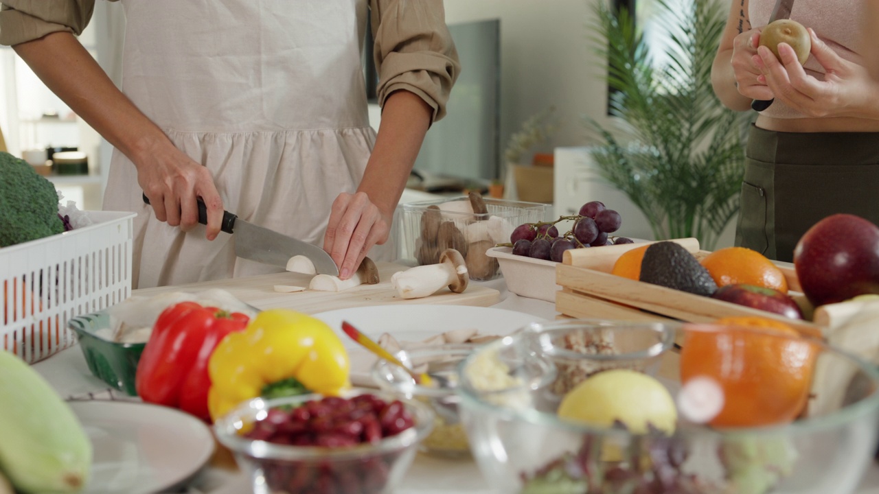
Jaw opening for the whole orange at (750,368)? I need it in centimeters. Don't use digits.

Eight centimetres.

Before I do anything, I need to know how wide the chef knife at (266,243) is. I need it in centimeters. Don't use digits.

Four centimetres.

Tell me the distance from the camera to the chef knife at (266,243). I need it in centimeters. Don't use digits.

One hundred forty-one centimetres.

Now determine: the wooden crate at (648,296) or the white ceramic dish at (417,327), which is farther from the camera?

The white ceramic dish.

